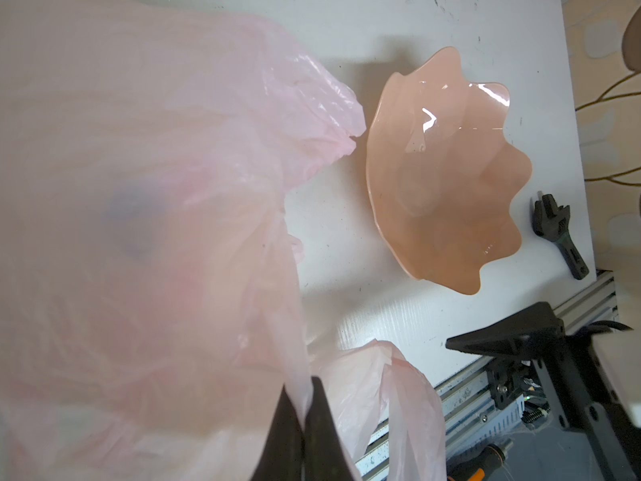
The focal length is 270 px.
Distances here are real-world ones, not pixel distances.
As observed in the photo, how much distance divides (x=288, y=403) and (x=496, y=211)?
1.256ft

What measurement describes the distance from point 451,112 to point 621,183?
17.93 inches

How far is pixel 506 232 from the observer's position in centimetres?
35.6

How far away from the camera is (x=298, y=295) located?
0.28 meters

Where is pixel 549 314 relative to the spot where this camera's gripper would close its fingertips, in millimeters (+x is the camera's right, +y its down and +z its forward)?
(188, 5, 132)

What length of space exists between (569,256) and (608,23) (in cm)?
40.0

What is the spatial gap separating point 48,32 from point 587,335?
1.595 feet

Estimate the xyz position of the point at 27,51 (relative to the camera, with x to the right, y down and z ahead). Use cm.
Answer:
(-23.0, -13.8, 19.6)

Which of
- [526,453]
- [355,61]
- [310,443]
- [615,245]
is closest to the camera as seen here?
[310,443]

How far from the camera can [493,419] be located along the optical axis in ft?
1.38

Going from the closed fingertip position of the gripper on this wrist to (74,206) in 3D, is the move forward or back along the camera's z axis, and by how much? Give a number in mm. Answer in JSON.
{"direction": "forward", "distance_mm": 114}

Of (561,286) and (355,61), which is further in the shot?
(561,286)

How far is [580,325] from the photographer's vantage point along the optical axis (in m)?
0.53

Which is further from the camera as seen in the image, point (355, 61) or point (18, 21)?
point (355, 61)

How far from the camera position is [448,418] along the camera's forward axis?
0.39 m

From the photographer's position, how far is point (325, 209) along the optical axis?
30.7 cm

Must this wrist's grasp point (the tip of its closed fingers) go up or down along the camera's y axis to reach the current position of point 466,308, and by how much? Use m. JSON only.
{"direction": "down", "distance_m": 0.043}

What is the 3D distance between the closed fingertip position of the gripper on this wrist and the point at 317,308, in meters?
0.21

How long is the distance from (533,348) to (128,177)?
0.38 meters

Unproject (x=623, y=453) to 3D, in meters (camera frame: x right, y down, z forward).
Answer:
(0.193, 0.128, 0.184)

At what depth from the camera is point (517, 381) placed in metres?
0.43

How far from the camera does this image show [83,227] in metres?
0.21

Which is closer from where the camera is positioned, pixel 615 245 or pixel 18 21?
pixel 18 21

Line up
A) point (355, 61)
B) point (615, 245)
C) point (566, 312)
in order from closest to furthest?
1. point (355, 61)
2. point (566, 312)
3. point (615, 245)

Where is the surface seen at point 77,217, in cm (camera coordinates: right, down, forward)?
(-20.2, -1.8, 21.0)

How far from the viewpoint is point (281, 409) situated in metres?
0.08

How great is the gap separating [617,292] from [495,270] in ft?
1.26
